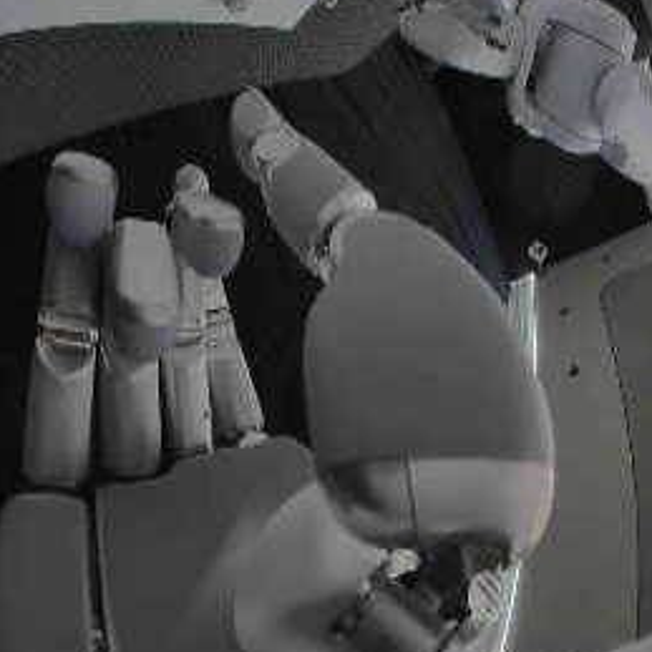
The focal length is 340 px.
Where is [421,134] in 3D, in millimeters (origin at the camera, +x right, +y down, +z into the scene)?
(628, -928, 1960)

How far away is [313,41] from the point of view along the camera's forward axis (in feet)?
1.338

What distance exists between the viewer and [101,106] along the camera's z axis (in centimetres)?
21.8

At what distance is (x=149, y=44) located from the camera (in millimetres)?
195

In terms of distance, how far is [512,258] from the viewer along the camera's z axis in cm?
294.3

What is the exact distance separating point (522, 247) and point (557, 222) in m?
0.371

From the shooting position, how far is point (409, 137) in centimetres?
181.9

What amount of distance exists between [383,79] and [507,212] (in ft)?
5.511

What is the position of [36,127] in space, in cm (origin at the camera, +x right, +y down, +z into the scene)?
(-21.5, -11.2, 17.3)

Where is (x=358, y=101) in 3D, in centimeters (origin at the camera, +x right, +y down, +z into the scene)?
(18.0, -84.1, 147.3)

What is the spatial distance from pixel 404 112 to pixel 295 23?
1.737 metres

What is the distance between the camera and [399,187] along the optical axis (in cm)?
163.9

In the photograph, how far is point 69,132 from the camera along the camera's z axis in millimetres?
206

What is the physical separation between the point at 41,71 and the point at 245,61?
25.1 cm

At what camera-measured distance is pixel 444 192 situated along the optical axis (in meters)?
2.078

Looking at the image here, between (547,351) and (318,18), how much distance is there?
274.2 cm

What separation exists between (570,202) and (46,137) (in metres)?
3.288

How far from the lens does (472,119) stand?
98.43 inches
